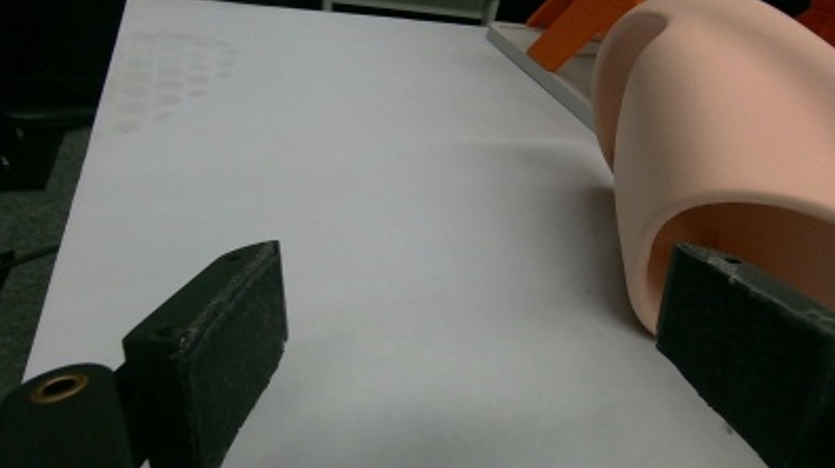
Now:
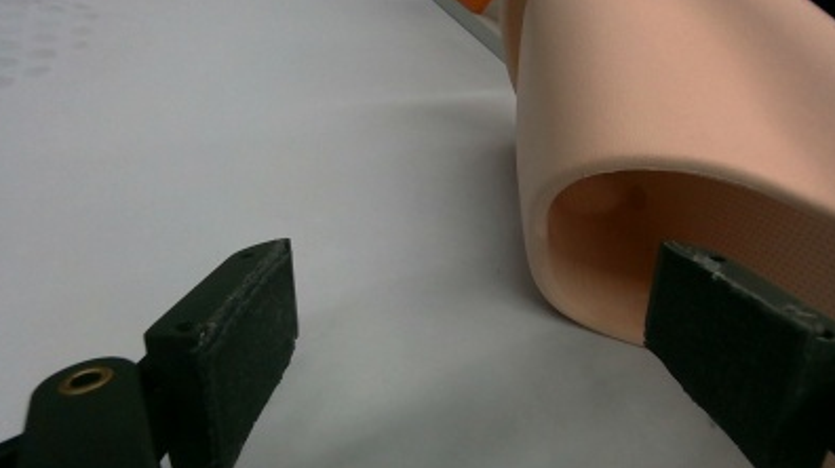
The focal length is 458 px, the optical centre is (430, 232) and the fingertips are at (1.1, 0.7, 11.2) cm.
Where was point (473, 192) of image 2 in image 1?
[560, 224]
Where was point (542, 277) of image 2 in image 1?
[638, 297]
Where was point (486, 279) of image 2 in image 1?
[575, 297]
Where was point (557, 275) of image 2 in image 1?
[651, 296]
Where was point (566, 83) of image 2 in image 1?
[675, 132]
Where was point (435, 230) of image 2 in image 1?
[529, 253]
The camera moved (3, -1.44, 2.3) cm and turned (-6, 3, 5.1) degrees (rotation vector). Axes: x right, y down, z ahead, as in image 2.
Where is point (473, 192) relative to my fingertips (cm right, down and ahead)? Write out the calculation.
Same point in image 1: (560, 224)
Lens distortion: small
With the camera's turn undone = (560, 224) rotated by (6, -3, -5.1) degrees = (532, 166)
Parallax in x = 532 - 473 = 59 px
Pixels from centre = 532 - 430 = 102 px
Depth = (focal length × move right - pixels from centre × move ahead) / parallax = (458 × 3 - 102 × 2.3) / 59 = (1374 - 234.6) / 59 = 1139.4 / 59 = 19.3 cm
Right of the camera = (x - centre x) × depth / focal length = (473 - 430) × 19.3 / 458 = 1.8 cm
Down from the camera = (y - centre y) × depth / focal length = (192 - 232) × 19.3 / 458 = -1.7 cm
Offset = (right, down, depth) - fingertips = (1.8, -1.7, 19.3) - (1.1, 0.7, 11.2) = (0.7, -2.4, 8.1) cm
Is that point where the fingertips would close? no
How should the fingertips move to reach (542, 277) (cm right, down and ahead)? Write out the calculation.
Same point in image 1: (638, 297)
Lens distortion: small
With the camera's turn undone = (638, 297) rotated by (6, -3, -5.1) degrees = (611, 231)
Parallax in x = 611 - 542 = 69 px
Pixels from centre = 611 - 430 = 181 px
Depth = (focal length × move right - pixels from centre × move ahead) / parallax = (458 × 3 - 181 × 2.3) / 69 = (1374 - 416.3) / 69 = 957.7 / 69 = 13.9 cm
Right of the camera = (x - centre x) × depth / focal length = (542 - 430) × 13.9 / 458 = 3.4 cm
Down from the camera = (y - centre y) × depth / focal length = (277 - 232) × 13.9 / 458 = 1.4 cm
Offset = (right, down, depth) - fingertips = (3.4, 1.4, 13.9) - (1.1, 0.7, 11.2) = (2.3, 0.7, 2.7) cm
Is that point where the fingertips would close? no
